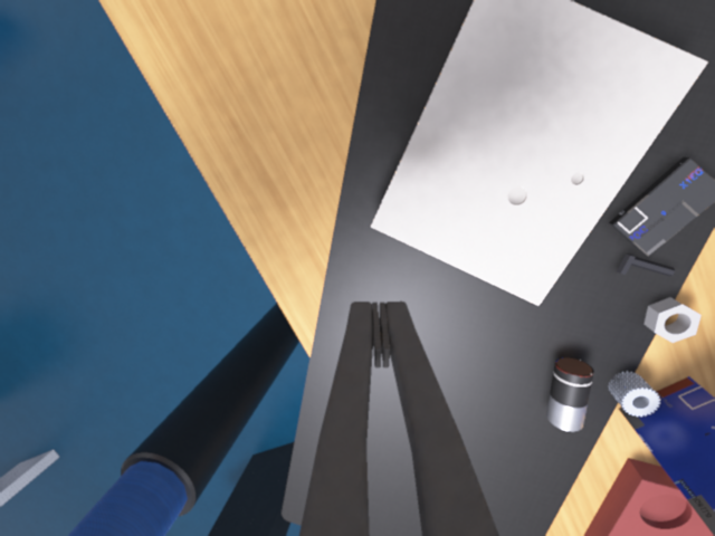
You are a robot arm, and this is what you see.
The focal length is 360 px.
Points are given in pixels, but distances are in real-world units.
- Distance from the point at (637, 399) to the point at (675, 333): 5.9 centimeters
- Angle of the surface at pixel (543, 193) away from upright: 90°
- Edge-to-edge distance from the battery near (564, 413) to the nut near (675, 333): 4.8 centimeters
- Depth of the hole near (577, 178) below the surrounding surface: 0.4 centimeters
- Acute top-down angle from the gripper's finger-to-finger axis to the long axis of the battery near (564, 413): 89°
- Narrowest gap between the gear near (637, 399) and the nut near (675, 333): 3.7 centimeters
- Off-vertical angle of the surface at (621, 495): 0°
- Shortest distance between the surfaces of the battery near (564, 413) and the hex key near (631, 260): 7.4 centimeters
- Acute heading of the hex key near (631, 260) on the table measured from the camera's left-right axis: 15°
